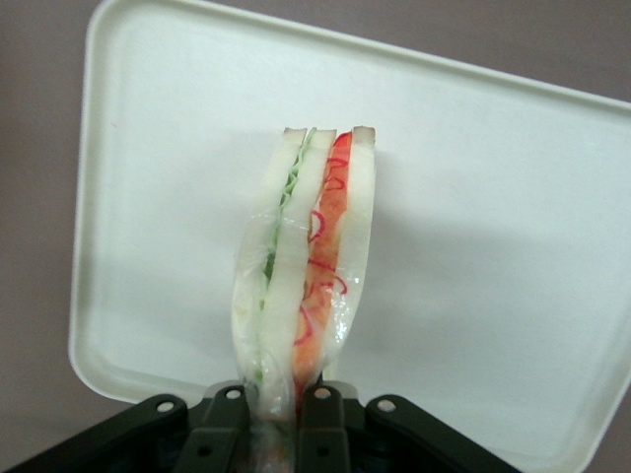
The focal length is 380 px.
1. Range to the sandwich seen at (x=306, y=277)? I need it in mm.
Roughly 143mm
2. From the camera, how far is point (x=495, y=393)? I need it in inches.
Roughly 10.7in
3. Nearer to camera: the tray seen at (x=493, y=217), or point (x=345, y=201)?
Point (x=345, y=201)
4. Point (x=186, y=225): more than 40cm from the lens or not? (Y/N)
N
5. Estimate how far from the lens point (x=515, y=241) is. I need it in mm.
Roughly 244mm
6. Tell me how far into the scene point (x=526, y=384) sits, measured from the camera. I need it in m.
Roughly 0.269m
